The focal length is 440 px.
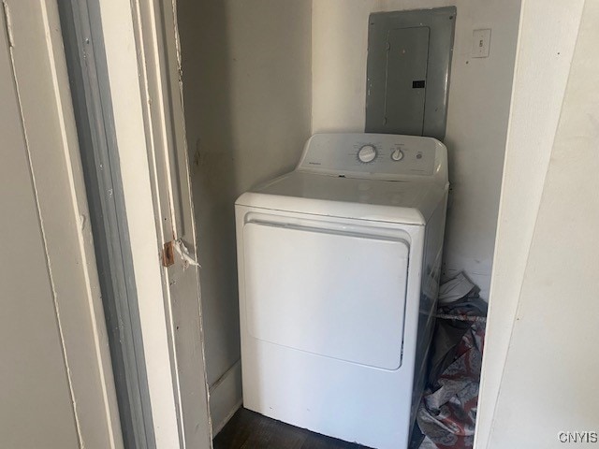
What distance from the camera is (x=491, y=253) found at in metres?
2.04

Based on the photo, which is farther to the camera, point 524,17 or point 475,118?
point 475,118

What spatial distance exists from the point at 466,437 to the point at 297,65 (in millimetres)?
1627

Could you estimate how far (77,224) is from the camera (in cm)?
83

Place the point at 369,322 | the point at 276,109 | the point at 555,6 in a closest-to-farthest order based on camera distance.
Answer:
the point at 555,6 → the point at 369,322 → the point at 276,109

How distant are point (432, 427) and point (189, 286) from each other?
1114mm

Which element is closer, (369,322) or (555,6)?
(555,6)

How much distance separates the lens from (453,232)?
2082 mm

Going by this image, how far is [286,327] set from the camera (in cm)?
155

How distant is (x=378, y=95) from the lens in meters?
2.03

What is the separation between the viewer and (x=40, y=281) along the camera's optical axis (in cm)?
79

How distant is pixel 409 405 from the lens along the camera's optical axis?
4.78 feet

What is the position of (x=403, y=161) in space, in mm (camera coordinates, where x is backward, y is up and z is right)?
(-1825, 261, 431)

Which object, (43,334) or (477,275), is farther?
(477,275)

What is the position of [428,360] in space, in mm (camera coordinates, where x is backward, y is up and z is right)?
(-1803, -556, 525)

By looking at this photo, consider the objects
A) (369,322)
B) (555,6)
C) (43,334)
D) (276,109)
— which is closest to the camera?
(555,6)

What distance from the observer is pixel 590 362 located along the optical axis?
67 cm

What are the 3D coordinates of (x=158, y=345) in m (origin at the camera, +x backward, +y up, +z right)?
(-0.96, -0.26, -0.31)

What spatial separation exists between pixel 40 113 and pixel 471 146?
67.2 inches

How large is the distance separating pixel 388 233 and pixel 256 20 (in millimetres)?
932

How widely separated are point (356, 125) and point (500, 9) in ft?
2.44

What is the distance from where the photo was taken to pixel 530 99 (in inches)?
24.8

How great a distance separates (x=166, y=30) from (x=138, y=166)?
0.26m
